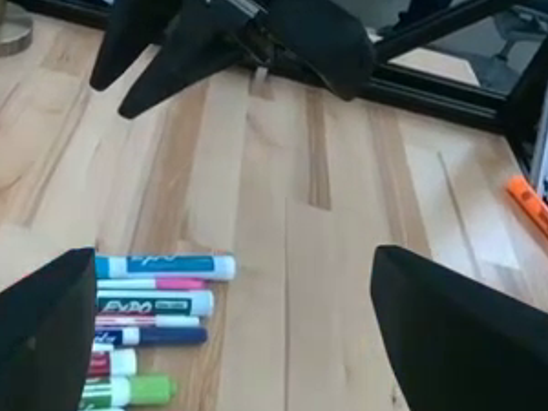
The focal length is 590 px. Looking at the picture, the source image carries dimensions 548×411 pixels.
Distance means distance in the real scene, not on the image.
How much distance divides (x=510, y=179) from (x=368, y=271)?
263mm

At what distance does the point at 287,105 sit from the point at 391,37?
14.2cm

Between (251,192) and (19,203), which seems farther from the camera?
(251,192)

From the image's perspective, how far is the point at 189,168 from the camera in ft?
1.738

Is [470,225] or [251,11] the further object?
[470,225]

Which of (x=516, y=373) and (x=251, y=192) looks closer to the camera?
(x=516, y=373)

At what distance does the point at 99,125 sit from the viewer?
20.99 inches

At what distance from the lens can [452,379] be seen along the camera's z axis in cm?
8.8

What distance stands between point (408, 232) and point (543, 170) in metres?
0.209

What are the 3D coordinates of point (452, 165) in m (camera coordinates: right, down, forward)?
(0.188, -0.044, 0.671)

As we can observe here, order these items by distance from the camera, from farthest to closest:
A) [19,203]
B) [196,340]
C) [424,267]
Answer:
[19,203]
[196,340]
[424,267]

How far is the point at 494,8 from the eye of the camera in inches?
25.33

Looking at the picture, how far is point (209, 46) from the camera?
0.283 metres

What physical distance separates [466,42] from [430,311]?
2871 millimetres

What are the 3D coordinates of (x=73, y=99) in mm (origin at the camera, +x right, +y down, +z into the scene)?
(-194, -103, 548)

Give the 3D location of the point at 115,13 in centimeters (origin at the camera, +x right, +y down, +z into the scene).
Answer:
(-8.1, -9.8, 29.1)

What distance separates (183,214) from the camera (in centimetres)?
48.5

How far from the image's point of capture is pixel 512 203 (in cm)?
64.8

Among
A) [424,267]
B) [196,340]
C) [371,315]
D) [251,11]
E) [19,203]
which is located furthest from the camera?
[371,315]

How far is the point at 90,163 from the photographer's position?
19.38 inches

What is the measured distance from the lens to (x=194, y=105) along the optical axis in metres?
0.605

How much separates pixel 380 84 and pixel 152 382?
482 mm

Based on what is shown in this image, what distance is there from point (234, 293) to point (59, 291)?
366 mm
